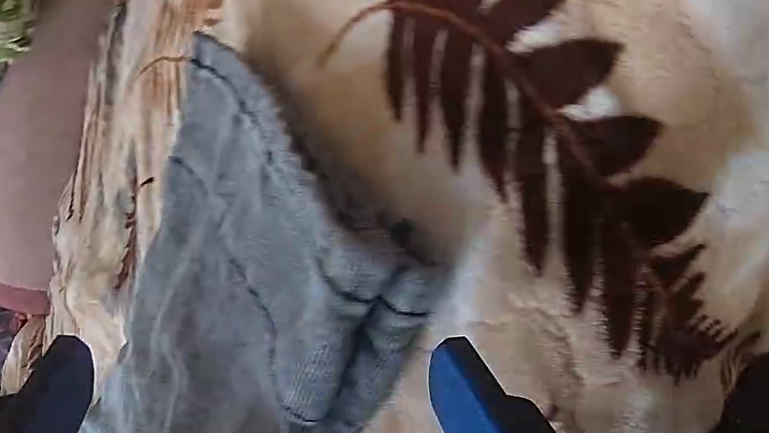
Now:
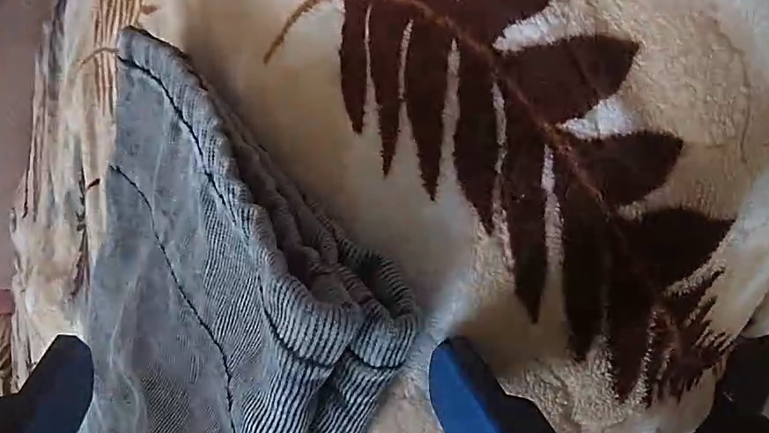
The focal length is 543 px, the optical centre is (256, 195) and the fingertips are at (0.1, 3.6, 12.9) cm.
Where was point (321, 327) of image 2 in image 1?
[362, 266]
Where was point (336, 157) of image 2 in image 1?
[378, 143]
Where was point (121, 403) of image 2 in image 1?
[158, 383]
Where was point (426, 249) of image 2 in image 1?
[450, 216]
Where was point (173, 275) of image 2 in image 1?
[226, 251]
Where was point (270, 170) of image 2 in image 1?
[322, 151]
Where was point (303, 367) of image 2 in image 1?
[344, 301]
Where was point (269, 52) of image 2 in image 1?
[323, 57]
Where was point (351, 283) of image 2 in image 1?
[387, 240]
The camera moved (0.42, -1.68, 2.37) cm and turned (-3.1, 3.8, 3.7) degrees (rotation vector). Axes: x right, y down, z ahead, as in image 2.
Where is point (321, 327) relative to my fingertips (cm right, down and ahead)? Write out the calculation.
Match in image 1: (362, 266)
Lens distortion: small
With the camera's turn undone = (362, 266) rotated by (3.1, -3.8, -3.7) degrees = (328, 230)
Disparity in y = 230 − 327 = -97 px
Pixels from centre = 230 − 195 = 35 px
Depth = (focal length × move down − pixels from centre × move ahead) / disparity = (543 × (-1.68) − 35 × 2.37) / (-97) = (-912.24 − 82.95) / (-97) = -995.19 / (-97) = 10.3 cm
Right of the camera = (x − centre x) × depth / focal length = (321 − 256) × 10.3 / 543 = 1.2 cm
Down from the camera = (y − centre y) × depth / focal length = (327 − 195) × 10.3 / 543 = 2.5 cm
Offset = (right, down, depth) − fingertips = (1.2, 2.5, 10.3) − (0.1, 3.6, 12.9) = (1.1, -1.1, -2.6) cm
Between the fingers? maybe
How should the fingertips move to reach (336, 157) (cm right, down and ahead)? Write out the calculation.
Match in image 1: (378, 143)
Lens distortion: small
With the camera's turn undone = (378, 143) rotated by (3.1, -3.8, -3.7) degrees = (337, 107)
Disparity in y = 107 − 157 = -50 px
Pixels from centre = 107 − 195 = -88 px
Depth = (focal length × move down − pixels from centre × move ahead) / disparity = (543 × (-1.68) − (-88) × 2.37) / (-50) = (-912.24 − (-208.56)) / (-50) = -703.68 / (-50) = 14.1 cm
Right of the camera = (x − centre x) × depth / focal length = (336 − 256) × 14.1 / 543 = 2.1 cm
Down from the camera = (y − centre y) × depth / focal length = (157 − 195) × 14.1 / 543 = -1.0 cm
Offset = (right, down, depth) − fingertips = (2.1, -1.0, 14.1) − (0.1, 3.6, 12.9) = (2.0, -4.6, 1.2) cm
Between the fingers? no
